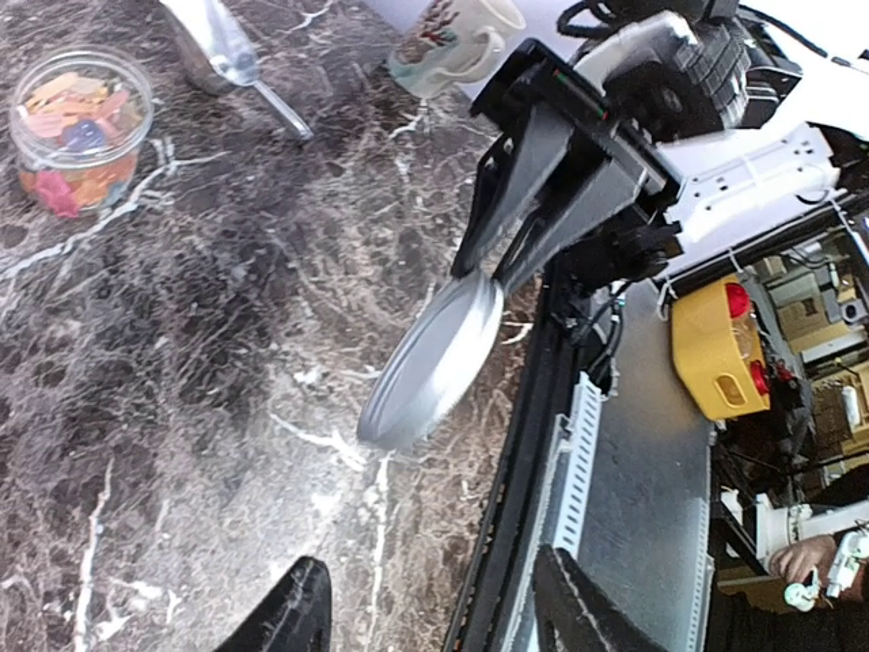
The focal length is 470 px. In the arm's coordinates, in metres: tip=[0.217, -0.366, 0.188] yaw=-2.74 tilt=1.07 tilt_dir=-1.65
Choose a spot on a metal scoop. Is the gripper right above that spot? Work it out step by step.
Metal scoop: at (222, 64)
Where the gripper would land: (223, 549)
Error right in the image ≈ -0.080 m
Error up in the image ≈ 0.297 m
Image right, in the arm's axes = (cos(yaw), sin(yaw)) = (cos(-2.74), sin(-2.74)) = (-0.920, -0.391)
Image up, in the arm's axes = (-sin(yaw), cos(yaw)) = (0.391, -0.920)
Move = error right × image right + error up × image up = -0.080 × (-0.920, -0.391) + 0.297 × (0.391, -0.920) = (0.190, -0.242) m
Target = tip + move = (0.217, -0.366) + (0.190, -0.242) = (0.407, -0.608) m
Length of the move = √(0.190² + (-0.242)²) = 0.308 m
Lined up (within 0.02 m)? 0.308 ≥ 0.02, so no
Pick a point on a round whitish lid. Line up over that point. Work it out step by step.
Round whitish lid: at (439, 359)
Where the gripper would land: (223, 549)
Error right in the image ≈ 0.025 m
Error up in the image ≈ 0.067 m
Image right, in the arm's axes = (cos(yaw), sin(yaw)) = (cos(-2.74), sin(-2.74)) = (-0.920, -0.391)
Image up, in the arm's axes = (-sin(yaw), cos(yaw)) = (0.391, -0.920)
Move = error right × image right + error up × image up = 0.025 × (-0.920, -0.391) + 0.067 × (0.391, -0.920) = (0.003, -0.071) m
Target = tip + move = (0.217, -0.366) + (0.003, -0.071) = (0.220, -0.437) m
Length of the move = √(0.003² + (-0.071)²) = 0.071 m
Lined up before moving (within 0.02 m)? 0.071 ≥ 0.02, so no
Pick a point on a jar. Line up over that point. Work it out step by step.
Jar: at (83, 105)
Where the gripper would land: (223, 549)
Error right in the image ≈ -0.144 m
Error up in the image ≈ 0.203 m
Image right, in the arm's axes = (cos(yaw), sin(yaw)) = (cos(-2.74), sin(-2.74)) = (-0.920, -0.391)
Image up, in the arm's axes = (-sin(yaw), cos(yaw)) = (0.391, -0.920)
Move = error right × image right + error up × image up = -0.144 × (-0.920, -0.391) + 0.203 × (0.391, -0.920) = (0.212, -0.130) m
Target = tip + move = (0.217, -0.366) + (0.212, -0.130) = (0.429, -0.496) m
Length of the move = √(0.212² + (-0.130)²) = 0.249 m
Lined up before moving (within 0.02 m)? 0.249 ≥ 0.02, so no
